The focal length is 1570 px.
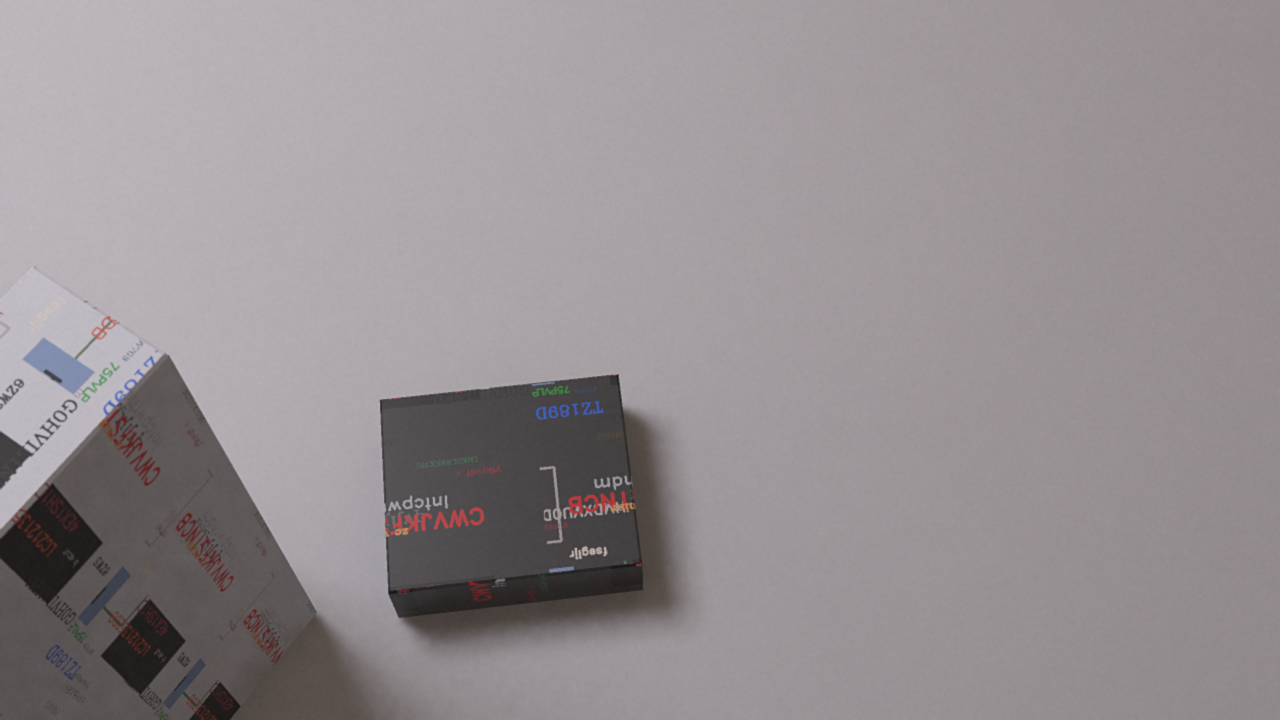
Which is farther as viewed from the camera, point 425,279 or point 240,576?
point 425,279

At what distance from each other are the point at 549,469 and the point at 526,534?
2.3cm

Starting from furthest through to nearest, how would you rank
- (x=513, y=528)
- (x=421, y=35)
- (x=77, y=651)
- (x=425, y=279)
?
(x=421, y=35) → (x=425, y=279) → (x=513, y=528) → (x=77, y=651)

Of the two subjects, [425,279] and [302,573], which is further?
[425,279]

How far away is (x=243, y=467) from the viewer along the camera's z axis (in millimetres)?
515

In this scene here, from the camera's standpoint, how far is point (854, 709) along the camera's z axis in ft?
1.56

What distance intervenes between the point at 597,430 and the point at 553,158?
12.5 cm

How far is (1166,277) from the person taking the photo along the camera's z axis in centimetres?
54.7

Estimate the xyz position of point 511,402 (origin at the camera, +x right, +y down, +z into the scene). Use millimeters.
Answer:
(-41, 14, 499)

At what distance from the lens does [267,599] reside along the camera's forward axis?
1.485 ft

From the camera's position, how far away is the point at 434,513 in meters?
0.48

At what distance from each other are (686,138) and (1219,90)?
20.0 cm

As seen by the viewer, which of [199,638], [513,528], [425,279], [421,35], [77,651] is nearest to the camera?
[77,651]

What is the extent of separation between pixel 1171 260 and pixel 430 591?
0.28 metres

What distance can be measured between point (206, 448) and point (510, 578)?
0.12 meters

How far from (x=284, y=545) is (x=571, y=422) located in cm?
10.0

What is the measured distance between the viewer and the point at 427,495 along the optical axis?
0.48 m

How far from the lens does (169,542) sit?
384mm

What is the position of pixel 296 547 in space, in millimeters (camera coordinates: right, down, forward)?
(-110, 60, 502)

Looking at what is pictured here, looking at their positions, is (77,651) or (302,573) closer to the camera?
(77,651)

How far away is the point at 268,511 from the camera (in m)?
0.51

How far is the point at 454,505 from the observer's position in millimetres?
483

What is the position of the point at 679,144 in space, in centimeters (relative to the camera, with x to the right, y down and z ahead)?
(1.4, -7.9, 57.5)
